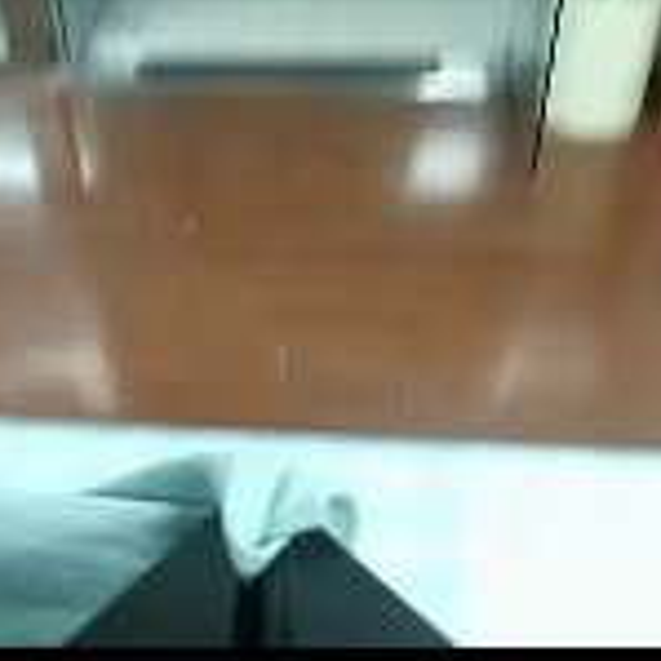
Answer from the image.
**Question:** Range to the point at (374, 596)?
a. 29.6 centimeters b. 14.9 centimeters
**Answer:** b.

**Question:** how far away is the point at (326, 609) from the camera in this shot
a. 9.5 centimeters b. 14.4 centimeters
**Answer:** b.

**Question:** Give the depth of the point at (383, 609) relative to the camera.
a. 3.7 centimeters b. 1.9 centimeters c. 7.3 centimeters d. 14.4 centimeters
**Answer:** d.

